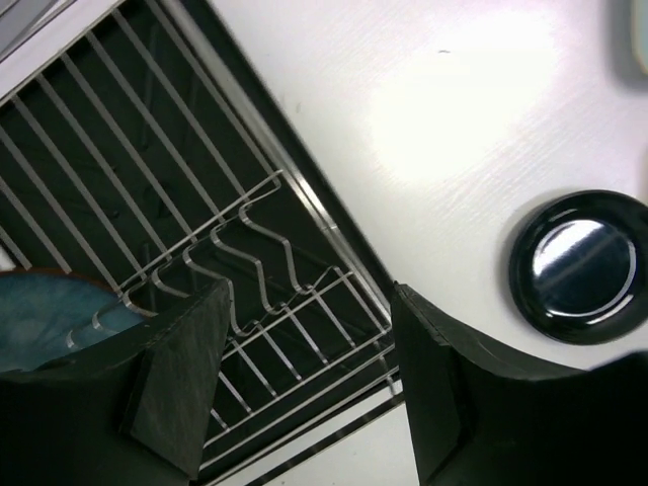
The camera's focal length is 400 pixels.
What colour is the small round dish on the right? The small round dish is black.
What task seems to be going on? The gripper seems to be placing dishes in a wire rack or taking them out.
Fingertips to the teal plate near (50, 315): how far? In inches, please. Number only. 10.4
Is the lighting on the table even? No, there's a bright glare
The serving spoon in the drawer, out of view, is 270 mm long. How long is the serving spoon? 270 mm
